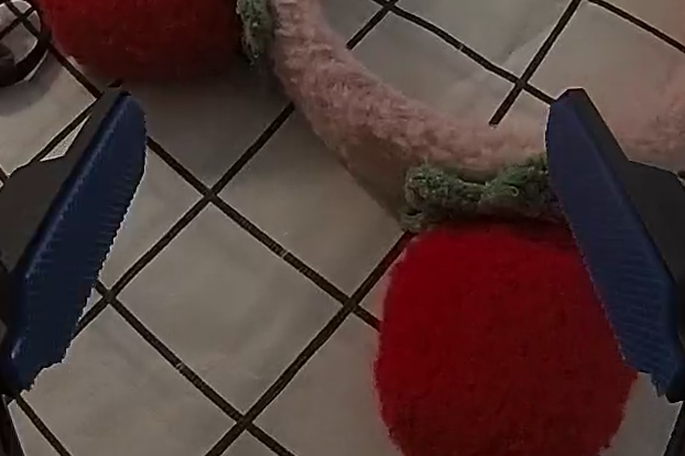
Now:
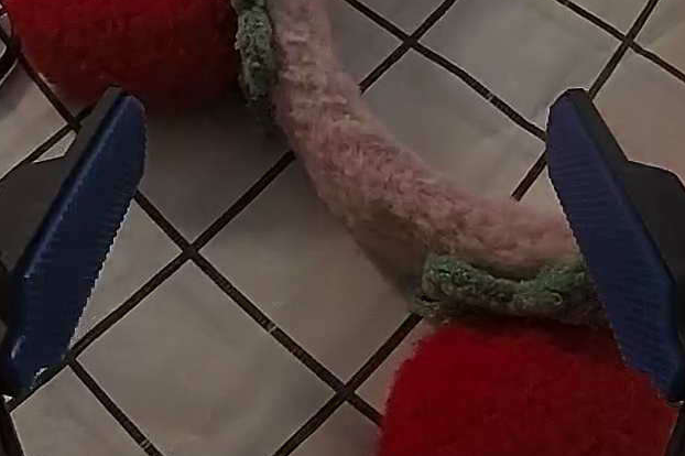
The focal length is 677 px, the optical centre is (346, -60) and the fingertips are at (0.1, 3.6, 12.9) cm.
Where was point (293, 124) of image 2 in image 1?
[289, 72]
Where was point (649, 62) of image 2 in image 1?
[602, 9]
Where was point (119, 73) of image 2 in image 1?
[142, 43]
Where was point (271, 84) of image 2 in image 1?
[269, 41]
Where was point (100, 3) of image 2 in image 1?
out of view
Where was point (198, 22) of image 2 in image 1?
out of view
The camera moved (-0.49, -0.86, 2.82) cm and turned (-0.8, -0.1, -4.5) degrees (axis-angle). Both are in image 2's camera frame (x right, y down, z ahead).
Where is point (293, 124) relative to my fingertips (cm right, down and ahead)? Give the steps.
Same point in image 1: (289, 72)
Lens distortion: small
With the camera's turn undone = (289, 72) rotated by (0.8, 0.1, 4.5) degrees = (281, 57)
Disparity in y = 57 - 124 = -67 px
Pixels from centre = 57 - (-60) = 117 px
Depth = (focal length * move down - pixels from centre * move ahead) / disparity = (677 * (-0.86) - 117 * 2.82) / (-67) = (-582.22 - 329.94) / (-67) = -912.16 / (-67) = 13.6 cm
Right of the camera = (x - centre x) * depth / focal length = (293 - 346) * 13.6 / 677 = -1.1 cm
Down from the camera = (y - centre y) * depth / focal length = (124 - (-60)) * 13.6 / 677 = 3.7 cm
From the fingertips = (right, down, depth) - fingertips = (-1.1, 3.7, 13.6) - (0.1, 3.6, 12.9) = (-1.2, 0.1, 0.7) cm
Between the fingers? maybe
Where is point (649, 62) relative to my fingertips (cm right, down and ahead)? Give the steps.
Same point in image 1: (602, 9)
Lens distortion: too large to triangulate
Depth by eye: about 16.7 cm
Right of the camera: about 8.1 cm
Down from the camera: about 3.3 cm
From the fingertips = (right, down, depth) - fingertips = (8.1, 3.3, 16.7) - (0.1, 3.6, 12.9) = (8.0, -0.3, 3.8) cm
Between the fingers? no
